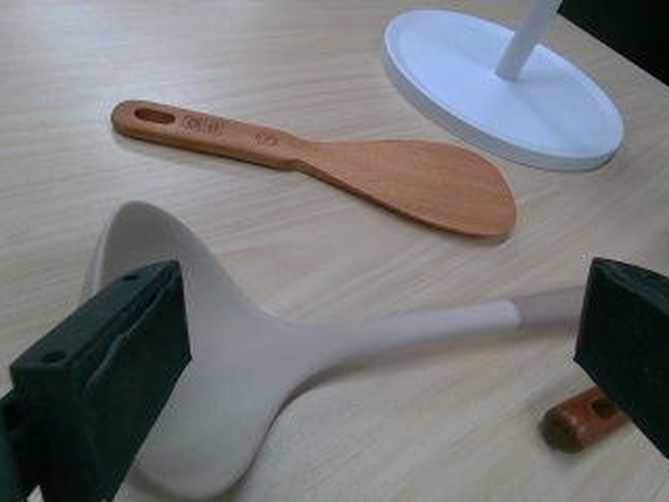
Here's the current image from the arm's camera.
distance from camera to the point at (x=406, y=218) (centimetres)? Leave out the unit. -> 24.2
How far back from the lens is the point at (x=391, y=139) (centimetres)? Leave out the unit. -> 28.6
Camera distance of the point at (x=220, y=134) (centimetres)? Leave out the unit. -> 23.3
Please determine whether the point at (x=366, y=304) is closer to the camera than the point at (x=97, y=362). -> no
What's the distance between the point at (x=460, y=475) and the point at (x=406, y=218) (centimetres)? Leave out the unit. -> 12.7
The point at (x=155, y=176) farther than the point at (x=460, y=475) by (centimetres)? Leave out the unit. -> 5.2
